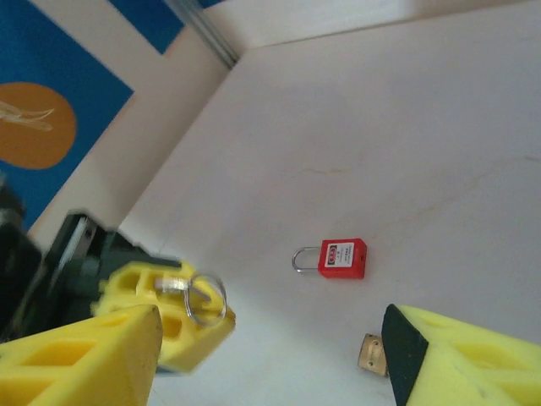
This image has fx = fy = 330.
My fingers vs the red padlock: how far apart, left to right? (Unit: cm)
Maybe 7.3cm to the right.
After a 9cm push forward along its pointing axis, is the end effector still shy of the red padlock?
Yes
